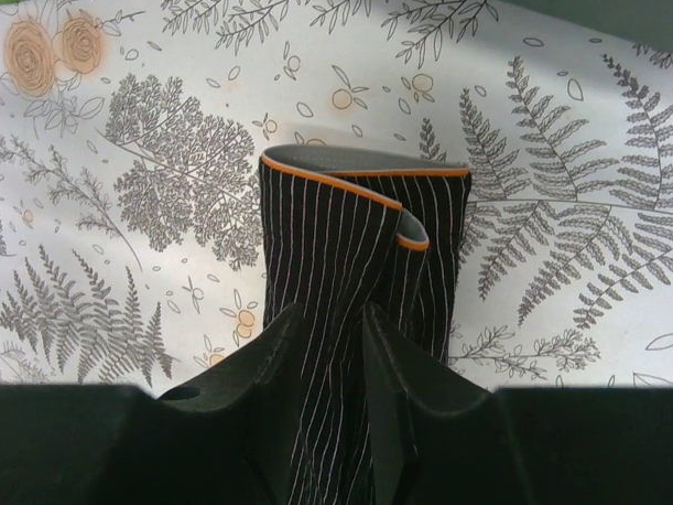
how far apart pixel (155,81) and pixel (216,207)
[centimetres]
6.8 cm

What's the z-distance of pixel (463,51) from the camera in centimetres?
16.1 cm

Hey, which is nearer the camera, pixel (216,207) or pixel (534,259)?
pixel (534,259)

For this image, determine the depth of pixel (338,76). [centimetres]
18.0 cm

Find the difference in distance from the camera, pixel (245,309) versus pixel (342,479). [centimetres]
5.3 cm

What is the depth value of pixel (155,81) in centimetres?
21.2 cm

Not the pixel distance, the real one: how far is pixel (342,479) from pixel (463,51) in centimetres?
17.4 cm

